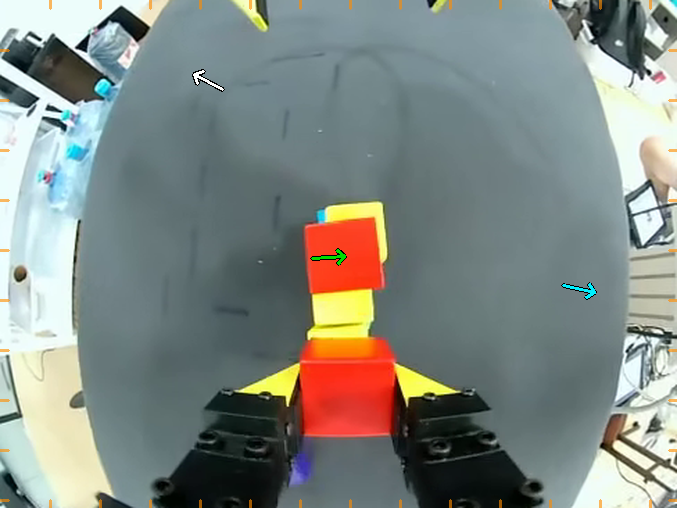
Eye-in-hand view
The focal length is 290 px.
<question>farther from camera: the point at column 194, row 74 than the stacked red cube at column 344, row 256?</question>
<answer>Yes.</answer>
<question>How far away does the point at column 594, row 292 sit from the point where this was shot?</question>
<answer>0.208 meters.</answer>
